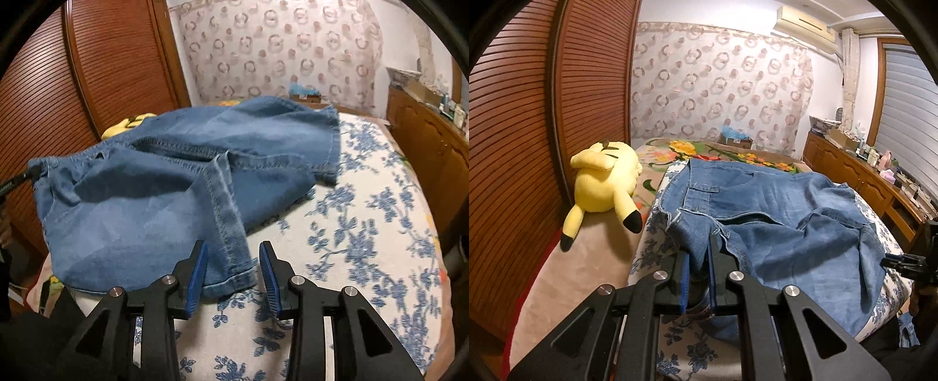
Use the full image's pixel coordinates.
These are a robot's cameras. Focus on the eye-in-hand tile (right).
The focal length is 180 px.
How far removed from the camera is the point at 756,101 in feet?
5.893

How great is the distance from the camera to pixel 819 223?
0.223m

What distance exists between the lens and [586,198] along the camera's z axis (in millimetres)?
473

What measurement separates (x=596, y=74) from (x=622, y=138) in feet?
1.718

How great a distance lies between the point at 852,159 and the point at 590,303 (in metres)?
1.887

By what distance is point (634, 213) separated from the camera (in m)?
0.459

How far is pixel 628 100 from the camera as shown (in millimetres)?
1026

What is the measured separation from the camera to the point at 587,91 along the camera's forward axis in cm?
57.9

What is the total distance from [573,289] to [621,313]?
43.8cm

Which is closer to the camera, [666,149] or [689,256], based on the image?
[689,256]

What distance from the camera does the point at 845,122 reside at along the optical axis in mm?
1447

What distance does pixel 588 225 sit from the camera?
51.2cm

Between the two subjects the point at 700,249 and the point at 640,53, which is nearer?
the point at 700,249

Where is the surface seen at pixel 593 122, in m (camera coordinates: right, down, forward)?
(-0.500, -0.348, 0.698)

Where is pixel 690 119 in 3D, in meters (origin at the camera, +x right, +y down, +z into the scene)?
(-0.091, -0.875, 1.949)

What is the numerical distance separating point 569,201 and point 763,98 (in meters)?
2.070

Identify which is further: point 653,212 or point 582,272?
point 582,272
